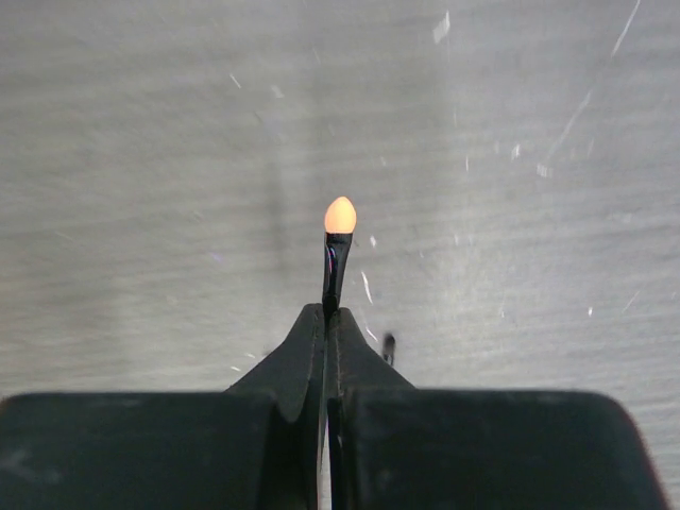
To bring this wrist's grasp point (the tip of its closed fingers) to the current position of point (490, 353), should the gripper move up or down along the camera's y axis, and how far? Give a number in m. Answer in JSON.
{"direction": "down", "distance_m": 0.034}

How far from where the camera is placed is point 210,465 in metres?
0.03

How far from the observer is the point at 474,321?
0.25 m

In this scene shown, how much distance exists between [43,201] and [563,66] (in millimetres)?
279

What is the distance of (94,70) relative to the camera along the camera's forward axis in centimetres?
23.2

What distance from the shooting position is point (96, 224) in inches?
9.53

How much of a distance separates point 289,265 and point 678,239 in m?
0.21

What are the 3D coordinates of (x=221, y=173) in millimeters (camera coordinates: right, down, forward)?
(-62, -42, 239)

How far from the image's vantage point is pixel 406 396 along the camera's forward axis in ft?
0.11

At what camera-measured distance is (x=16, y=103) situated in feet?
0.77

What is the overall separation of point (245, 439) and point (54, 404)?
0.046 ft

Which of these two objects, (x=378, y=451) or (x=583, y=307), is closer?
(x=378, y=451)

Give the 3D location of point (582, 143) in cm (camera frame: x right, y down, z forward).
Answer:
(12.6, -5.7, 23.9)

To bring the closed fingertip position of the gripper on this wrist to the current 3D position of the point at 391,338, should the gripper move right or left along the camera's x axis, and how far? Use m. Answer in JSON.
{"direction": "right", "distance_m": 0.033}

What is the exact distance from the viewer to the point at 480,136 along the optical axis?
23.8cm

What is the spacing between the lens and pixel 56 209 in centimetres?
24.1

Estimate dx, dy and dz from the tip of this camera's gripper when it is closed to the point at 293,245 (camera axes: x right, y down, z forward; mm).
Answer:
(-20, -25, 95)

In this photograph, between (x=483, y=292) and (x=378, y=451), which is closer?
(x=378, y=451)

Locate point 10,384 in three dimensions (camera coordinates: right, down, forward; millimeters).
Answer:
(-186, 73, 253)

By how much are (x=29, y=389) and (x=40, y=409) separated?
0.28 metres

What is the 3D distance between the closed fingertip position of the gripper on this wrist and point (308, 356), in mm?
51

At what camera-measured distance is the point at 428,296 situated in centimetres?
24.8

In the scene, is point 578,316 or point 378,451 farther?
point 578,316

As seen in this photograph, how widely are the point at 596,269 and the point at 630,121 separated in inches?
3.07

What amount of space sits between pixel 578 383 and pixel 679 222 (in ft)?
0.33
